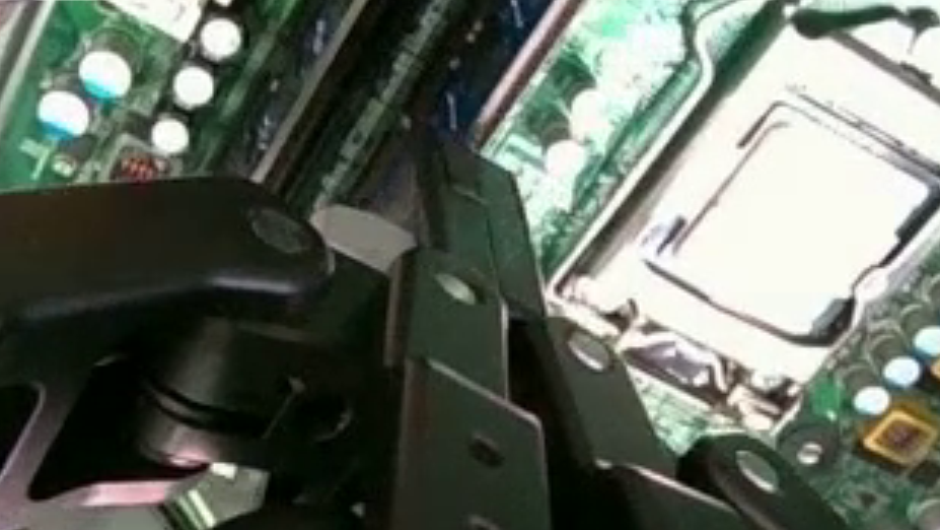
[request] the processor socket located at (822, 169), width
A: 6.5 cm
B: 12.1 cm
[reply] A: 6.5 cm
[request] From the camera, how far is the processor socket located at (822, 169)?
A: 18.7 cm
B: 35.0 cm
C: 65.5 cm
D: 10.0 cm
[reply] A: 18.7 cm
